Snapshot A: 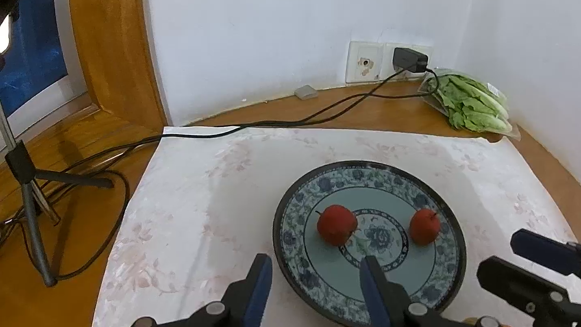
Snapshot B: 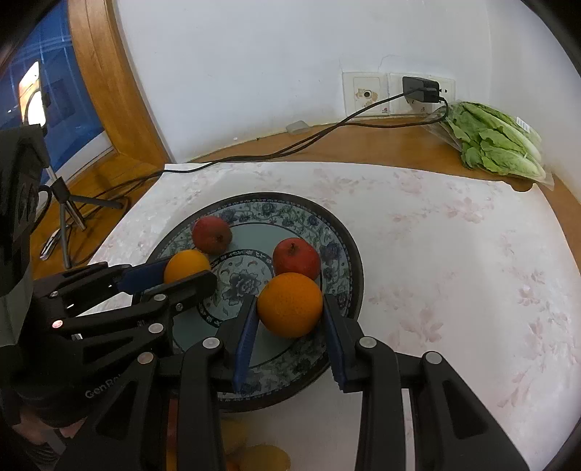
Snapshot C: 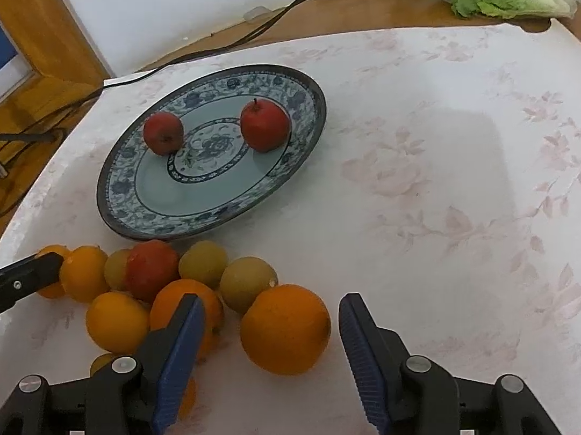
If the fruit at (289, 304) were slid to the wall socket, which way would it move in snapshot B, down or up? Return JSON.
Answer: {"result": "up"}
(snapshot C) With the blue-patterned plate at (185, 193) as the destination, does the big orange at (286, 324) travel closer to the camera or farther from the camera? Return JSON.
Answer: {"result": "farther"}
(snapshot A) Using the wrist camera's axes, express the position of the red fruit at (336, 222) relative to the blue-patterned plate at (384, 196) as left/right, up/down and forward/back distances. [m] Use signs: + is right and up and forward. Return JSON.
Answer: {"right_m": -0.055, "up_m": -0.020, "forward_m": -0.056}
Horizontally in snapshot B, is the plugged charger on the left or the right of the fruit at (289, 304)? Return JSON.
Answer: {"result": "right"}
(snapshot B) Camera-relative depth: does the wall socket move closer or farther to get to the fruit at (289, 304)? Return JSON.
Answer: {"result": "closer"}
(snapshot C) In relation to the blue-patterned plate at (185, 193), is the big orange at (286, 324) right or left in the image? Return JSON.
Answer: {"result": "right"}
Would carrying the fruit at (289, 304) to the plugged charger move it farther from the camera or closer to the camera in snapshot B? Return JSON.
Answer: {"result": "farther"}
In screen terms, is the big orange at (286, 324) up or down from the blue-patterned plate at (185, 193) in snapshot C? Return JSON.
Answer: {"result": "down"}
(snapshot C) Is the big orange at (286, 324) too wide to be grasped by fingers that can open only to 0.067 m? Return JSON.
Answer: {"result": false}
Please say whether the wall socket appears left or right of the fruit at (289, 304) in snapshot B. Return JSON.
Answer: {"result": "right"}
